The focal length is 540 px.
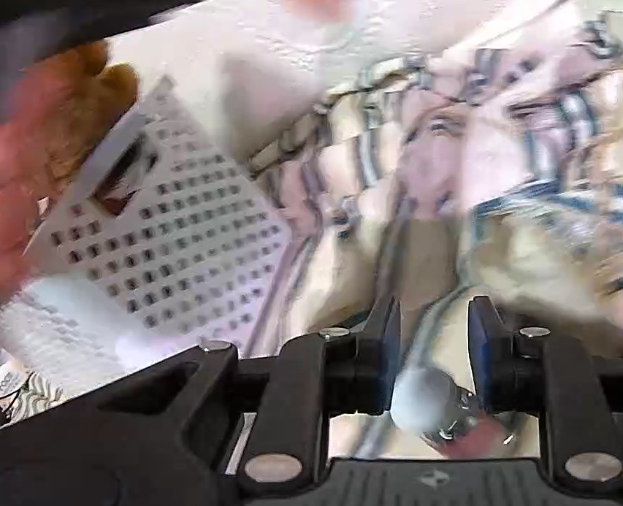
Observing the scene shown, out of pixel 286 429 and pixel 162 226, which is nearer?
pixel 286 429

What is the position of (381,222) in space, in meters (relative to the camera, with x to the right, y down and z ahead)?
(0.045, -0.020, 0.347)

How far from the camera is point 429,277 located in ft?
0.926

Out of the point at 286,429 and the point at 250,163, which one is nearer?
the point at 286,429

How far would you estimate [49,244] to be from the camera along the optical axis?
0.967 ft

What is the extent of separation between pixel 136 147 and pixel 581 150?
27.1 cm

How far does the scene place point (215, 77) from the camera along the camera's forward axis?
1.700 feet

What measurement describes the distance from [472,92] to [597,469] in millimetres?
325

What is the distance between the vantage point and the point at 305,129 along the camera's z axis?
1.658 ft

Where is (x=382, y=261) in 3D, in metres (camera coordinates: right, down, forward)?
(0.042, 0.005, 0.322)

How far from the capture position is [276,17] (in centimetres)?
45.0

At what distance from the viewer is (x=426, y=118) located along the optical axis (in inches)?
13.93

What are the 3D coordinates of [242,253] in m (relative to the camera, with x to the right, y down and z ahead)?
(-0.051, 0.001, 0.399)

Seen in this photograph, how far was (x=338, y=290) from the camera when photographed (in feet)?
1.108

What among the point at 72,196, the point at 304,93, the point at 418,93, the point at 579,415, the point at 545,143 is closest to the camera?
the point at 579,415

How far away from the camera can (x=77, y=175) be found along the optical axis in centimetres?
31.0

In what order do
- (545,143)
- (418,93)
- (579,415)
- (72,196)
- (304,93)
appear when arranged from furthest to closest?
(304,93) > (418,93) > (72,196) > (545,143) > (579,415)

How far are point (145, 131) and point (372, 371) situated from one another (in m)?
0.306

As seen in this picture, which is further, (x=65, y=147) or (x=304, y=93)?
(x=304, y=93)

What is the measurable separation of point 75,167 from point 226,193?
116 millimetres

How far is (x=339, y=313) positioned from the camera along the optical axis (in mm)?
319

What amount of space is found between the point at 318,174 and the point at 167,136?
0.457ft
